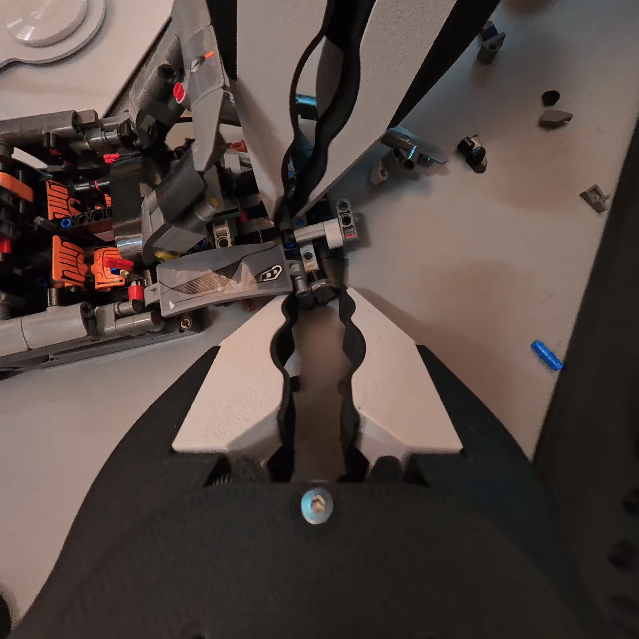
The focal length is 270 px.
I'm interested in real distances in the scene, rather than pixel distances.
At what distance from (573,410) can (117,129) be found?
0.262 metres

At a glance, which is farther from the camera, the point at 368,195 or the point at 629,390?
the point at 368,195

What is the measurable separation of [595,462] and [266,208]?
19.0cm

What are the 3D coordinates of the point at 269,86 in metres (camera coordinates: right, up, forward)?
(-0.017, 0.079, 0.091)

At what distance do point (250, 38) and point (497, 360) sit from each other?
16.8 cm

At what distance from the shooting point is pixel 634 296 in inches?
5.04

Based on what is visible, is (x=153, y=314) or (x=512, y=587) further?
(x=153, y=314)

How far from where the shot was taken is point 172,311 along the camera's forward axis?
0.111 m

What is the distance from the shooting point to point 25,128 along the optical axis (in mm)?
131

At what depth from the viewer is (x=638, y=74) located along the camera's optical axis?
167 mm

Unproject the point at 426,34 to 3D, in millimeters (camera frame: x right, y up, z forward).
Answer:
(34, 92, 86)

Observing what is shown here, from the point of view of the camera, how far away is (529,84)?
0.171 meters

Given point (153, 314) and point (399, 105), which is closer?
point (399, 105)

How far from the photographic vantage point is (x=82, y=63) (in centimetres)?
19.7

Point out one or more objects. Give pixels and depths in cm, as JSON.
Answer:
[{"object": "lego model", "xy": [104, 214], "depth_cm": 13.2}, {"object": "light grey connector", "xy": [345, 228], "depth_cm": 14.1}, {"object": "black connector", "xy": [473, 153], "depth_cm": 15.7}, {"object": "white table", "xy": [467, 294], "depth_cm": 15.0}, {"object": "blue pin", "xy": [548, 359], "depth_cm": 13.6}]

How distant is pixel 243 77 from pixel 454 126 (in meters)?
0.144

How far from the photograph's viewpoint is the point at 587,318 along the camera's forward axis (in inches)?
5.39

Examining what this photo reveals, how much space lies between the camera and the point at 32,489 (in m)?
0.146
